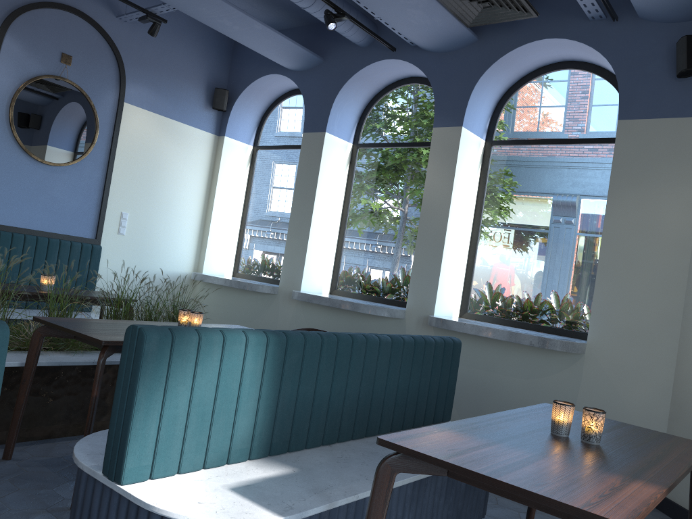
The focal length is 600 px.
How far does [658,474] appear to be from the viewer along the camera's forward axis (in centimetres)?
184

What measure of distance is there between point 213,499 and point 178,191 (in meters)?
5.52

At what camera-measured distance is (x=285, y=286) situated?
6.35 metres

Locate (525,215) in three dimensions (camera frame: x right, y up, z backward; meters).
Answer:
(1.60, 0.40, -5.35)

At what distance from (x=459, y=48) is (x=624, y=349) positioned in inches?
115

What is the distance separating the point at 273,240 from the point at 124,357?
5.33 m

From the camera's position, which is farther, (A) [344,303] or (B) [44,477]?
(A) [344,303]

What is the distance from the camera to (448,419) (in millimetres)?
3567

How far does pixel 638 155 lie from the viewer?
436cm

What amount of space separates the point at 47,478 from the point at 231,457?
1.32 metres

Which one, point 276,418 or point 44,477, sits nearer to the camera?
point 276,418

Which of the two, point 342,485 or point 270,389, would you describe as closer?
point 342,485

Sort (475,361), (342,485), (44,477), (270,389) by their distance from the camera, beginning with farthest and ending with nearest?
(475,361) → (44,477) → (270,389) → (342,485)

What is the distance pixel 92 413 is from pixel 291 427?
947 millimetres

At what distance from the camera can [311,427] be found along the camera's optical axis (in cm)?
258

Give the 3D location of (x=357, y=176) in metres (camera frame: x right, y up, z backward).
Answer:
(0.12, 0.92, -6.58)

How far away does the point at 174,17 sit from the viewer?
6.69 meters

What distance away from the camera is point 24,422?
339cm

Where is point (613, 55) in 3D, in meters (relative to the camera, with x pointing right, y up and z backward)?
(2.03, 1.55, -4.55)

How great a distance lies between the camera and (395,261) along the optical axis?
6135 mm

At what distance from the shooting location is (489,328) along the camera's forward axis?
15.0 feet

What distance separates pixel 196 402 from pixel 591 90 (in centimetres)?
446

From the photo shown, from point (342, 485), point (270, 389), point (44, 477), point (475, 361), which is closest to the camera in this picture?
point (342, 485)
